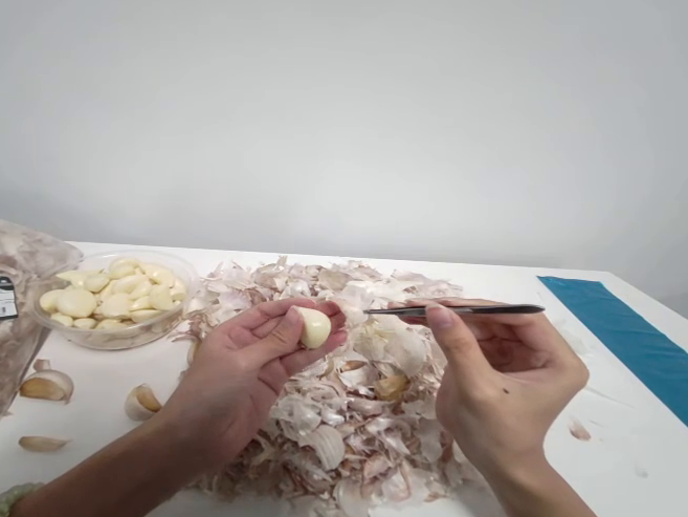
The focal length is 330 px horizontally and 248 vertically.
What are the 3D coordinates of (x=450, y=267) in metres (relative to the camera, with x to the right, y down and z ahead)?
(0.161, 0.017, 0.546)

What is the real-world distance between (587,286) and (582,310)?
8.7 cm

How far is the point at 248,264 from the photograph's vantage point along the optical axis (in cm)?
44.8

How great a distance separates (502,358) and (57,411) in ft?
1.040

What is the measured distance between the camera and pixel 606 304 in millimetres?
560

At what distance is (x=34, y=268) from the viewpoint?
0.872 ft

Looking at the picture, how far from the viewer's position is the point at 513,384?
0.178 meters

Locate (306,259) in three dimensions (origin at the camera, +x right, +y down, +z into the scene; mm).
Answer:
(-59, 0, 485)

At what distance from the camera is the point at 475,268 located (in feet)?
1.845

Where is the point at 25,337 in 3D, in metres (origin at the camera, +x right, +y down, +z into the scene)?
(-0.257, 0.085, 0.240)

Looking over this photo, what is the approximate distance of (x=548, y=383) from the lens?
0.177 m

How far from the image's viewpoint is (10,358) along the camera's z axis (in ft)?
0.738

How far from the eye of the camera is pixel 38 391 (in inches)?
9.24

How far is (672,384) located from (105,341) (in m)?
0.588

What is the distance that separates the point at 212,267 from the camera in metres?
0.413
